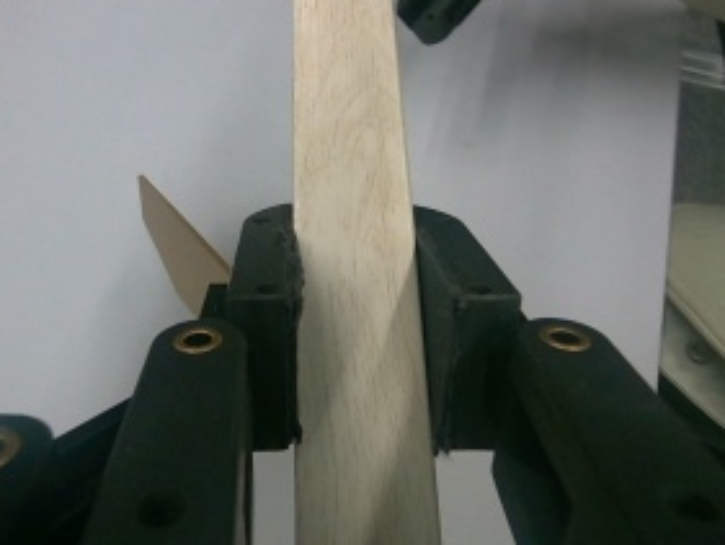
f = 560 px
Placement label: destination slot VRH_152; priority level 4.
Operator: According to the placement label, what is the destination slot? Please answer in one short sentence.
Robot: The destination slot is VRH_152.
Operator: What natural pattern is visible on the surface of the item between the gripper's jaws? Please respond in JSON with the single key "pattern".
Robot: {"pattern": "wood grain"}
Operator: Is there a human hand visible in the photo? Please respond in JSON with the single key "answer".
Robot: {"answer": "no"}
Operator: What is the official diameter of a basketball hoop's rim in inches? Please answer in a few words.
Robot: 18 inches
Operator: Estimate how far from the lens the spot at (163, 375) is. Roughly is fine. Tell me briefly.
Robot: I'd estimate 3 inches.
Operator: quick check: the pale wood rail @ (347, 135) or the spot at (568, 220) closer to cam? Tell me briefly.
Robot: It looks like the pale wood rail @ (347, 135) is nearer.
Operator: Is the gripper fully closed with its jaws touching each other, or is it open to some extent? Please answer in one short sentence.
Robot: The gripper is open to some extent, with its jaws on either side of a piece of wood.
